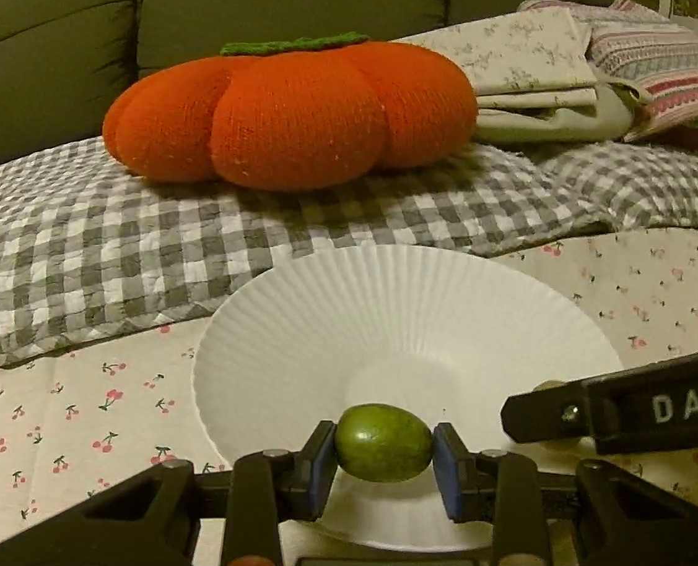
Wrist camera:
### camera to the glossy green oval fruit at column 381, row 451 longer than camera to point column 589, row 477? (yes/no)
Yes.

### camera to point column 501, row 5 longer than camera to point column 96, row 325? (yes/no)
Yes.

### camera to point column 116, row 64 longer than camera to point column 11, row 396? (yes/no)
Yes.

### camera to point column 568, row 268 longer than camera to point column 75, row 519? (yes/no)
Yes.

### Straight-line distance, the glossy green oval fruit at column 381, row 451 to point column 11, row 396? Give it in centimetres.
26.9

